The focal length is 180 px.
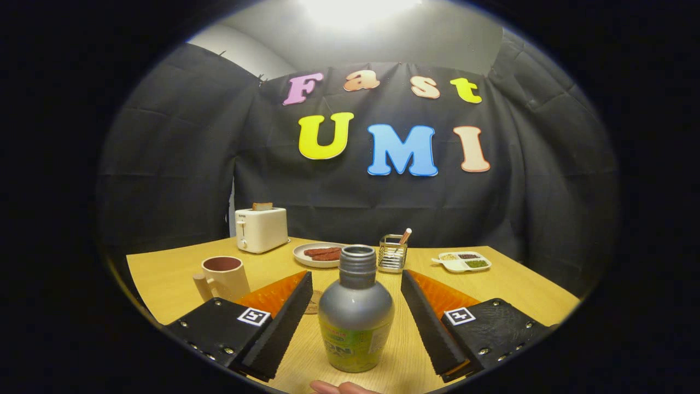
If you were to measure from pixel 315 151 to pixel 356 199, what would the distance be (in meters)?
0.348

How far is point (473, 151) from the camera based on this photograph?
27.53 inches

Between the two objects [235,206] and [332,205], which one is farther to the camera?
[235,206]

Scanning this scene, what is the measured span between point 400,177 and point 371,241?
0.350 metres

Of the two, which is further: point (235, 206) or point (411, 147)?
point (235, 206)

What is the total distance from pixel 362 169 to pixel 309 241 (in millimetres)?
431

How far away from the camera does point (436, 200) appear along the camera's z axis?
0.732 m

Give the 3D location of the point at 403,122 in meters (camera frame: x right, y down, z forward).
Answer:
(0.241, -0.462, 0.774)

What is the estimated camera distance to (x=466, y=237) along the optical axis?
0.699m

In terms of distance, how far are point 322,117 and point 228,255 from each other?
865mm

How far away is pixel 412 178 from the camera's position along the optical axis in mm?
756

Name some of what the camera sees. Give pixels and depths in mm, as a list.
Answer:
- bottle (356,314): 97 mm

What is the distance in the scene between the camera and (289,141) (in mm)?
881

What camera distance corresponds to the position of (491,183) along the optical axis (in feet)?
2.207

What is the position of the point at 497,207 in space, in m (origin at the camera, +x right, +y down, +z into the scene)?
(0.691, 0.019, 0.663)

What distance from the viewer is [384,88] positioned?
2.649ft

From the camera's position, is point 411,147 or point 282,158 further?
point 282,158

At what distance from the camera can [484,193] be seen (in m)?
0.681
